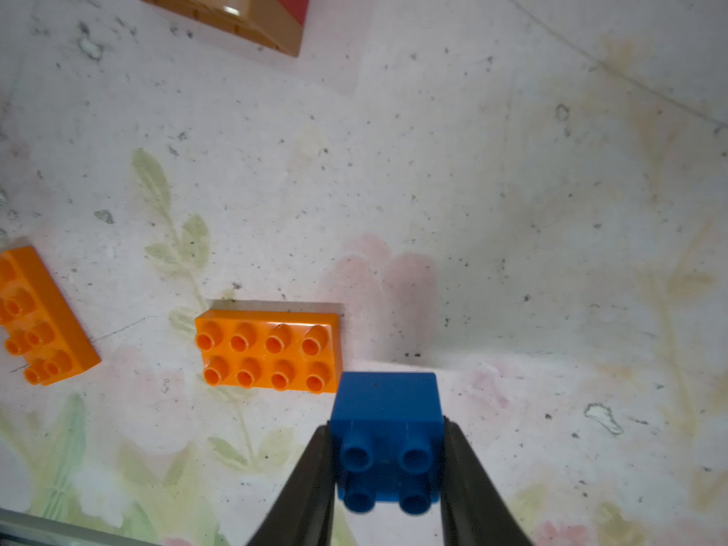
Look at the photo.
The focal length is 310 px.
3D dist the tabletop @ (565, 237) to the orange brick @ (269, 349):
12.3 cm
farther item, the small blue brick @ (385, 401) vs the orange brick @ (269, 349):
the orange brick
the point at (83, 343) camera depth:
16.9 cm
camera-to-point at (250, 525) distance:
18.8 cm
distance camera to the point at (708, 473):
12.0 cm
